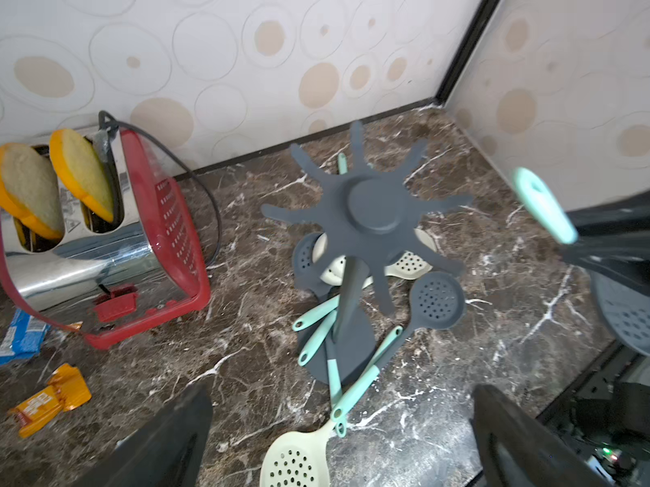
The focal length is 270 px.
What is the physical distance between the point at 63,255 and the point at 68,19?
0.949 ft

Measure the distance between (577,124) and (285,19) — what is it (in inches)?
25.52

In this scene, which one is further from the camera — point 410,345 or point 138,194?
point 410,345

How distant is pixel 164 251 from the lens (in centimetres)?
36.0

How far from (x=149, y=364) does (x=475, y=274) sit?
0.630 m

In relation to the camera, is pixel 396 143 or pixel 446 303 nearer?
pixel 446 303

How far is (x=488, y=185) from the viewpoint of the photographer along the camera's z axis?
27.06 inches

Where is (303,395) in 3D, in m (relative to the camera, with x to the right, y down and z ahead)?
(-0.034, 0.234, 0.452)

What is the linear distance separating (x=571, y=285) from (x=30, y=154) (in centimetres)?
97.1

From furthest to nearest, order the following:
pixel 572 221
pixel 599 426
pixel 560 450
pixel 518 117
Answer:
1. pixel 518 117
2. pixel 599 426
3. pixel 572 221
4. pixel 560 450

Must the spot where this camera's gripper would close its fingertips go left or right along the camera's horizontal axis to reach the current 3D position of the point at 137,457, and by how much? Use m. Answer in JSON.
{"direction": "left", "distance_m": 0.049}

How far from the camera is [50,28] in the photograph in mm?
368

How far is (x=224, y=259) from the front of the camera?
0.535m

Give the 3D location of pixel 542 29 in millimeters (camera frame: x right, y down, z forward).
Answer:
(479, -441, 570)

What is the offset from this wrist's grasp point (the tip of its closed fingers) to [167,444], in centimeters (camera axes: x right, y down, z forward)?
(-4.7, 0.0, -2.0)

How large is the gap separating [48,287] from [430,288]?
0.554m

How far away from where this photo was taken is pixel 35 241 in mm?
338

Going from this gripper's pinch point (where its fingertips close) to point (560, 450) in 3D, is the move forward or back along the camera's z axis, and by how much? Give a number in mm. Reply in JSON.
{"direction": "back", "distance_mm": 34}

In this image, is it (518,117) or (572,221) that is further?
(518,117)

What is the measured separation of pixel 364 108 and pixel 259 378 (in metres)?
0.664

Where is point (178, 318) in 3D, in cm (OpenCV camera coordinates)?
(-25.0, 12.1, 48.3)

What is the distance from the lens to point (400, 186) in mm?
136

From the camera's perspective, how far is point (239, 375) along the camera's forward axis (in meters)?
0.455

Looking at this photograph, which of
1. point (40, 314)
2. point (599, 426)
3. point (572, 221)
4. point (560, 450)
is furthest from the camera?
point (599, 426)

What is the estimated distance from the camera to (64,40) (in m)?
0.383

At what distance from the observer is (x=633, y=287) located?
183 millimetres

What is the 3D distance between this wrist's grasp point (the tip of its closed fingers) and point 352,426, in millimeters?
414
